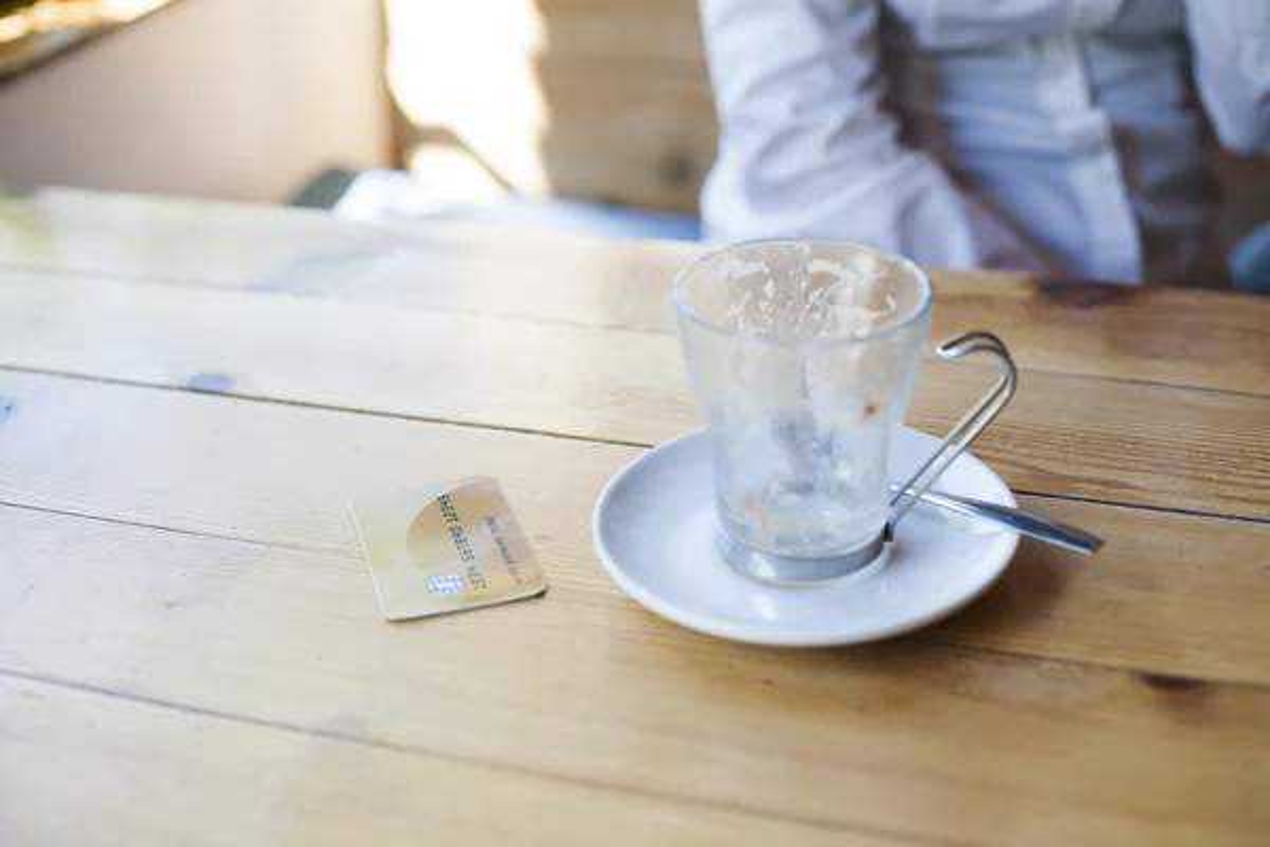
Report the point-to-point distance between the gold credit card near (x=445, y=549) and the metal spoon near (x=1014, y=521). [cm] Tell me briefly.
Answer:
Approximately 19.6 cm.
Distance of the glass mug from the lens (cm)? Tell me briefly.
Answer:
66.1 cm from the camera.
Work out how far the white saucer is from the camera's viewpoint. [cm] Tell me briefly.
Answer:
Roughly 65.5 cm from the viewpoint.
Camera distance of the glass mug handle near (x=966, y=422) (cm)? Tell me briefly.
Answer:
Around 67.5 cm.
